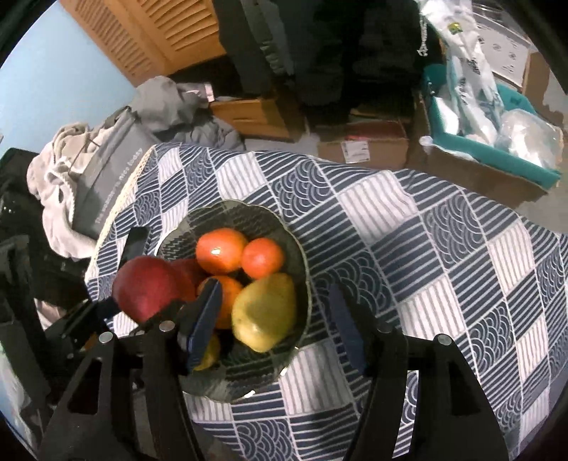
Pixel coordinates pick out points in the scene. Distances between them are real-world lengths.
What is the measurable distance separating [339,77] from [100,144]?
0.575m

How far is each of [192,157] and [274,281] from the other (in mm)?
312

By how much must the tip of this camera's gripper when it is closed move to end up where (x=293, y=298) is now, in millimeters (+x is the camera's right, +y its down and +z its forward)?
(16, 28, 66)

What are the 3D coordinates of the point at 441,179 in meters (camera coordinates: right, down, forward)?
(0.200, -0.060, 0.203)

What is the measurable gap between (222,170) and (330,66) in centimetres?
30.5

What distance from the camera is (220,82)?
767 millimetres

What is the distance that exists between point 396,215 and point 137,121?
23.94 inches

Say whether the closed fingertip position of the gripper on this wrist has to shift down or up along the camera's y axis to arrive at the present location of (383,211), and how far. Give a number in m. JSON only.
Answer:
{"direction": "up", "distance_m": 0.057}

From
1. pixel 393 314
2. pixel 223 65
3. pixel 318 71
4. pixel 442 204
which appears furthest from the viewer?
pixel 223 65

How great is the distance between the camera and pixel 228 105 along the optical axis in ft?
2.431

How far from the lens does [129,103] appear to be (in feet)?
1.878

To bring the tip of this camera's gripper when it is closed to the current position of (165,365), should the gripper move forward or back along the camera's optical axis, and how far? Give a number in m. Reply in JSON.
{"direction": "back", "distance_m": 0.075}

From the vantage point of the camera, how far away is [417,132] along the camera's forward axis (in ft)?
1.300

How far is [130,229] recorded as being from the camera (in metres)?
0.401

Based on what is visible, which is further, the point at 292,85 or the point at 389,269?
the point at 292,85

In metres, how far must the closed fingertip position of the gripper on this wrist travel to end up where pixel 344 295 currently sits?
0.047

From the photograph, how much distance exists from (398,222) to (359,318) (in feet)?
0.552

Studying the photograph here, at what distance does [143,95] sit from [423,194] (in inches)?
33.52

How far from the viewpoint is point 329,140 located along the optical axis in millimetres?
635

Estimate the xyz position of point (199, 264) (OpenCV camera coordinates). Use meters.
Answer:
(-0.092, 0.043, 0.257)

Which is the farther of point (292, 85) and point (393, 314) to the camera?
point (292, 85)

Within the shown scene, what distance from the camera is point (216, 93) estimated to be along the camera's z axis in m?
0.774

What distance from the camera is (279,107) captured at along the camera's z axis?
65.5 centimetres

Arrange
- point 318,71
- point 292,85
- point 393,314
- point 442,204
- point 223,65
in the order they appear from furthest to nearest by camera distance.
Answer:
point 223,65
point 292,85
point 318,71
point 442,204
point 393,314

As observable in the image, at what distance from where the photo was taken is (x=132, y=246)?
37.0 centimetres

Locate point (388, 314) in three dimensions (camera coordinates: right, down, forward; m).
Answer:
(0.107, 0.080, 0.175)

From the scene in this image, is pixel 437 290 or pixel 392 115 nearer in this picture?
pixel 437 290
